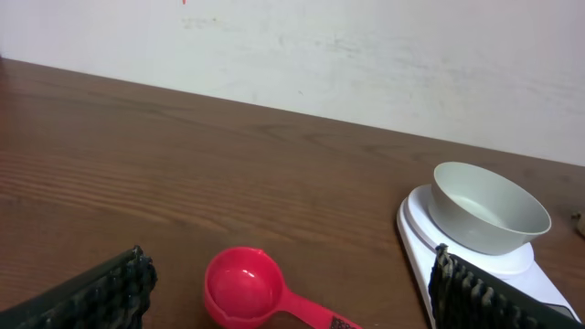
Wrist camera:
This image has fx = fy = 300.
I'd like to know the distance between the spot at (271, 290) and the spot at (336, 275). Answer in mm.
approx. 70 mm

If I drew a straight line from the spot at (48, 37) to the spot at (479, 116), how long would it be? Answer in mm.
approx. 870 mm

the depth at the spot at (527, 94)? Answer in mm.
approx. 595 mm

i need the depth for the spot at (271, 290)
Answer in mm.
approx. 260 mm

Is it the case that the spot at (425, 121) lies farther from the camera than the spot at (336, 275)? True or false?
true

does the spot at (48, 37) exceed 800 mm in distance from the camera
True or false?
false

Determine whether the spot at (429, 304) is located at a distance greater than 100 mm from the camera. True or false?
true

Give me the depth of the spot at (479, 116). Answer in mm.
approx. 622 mm

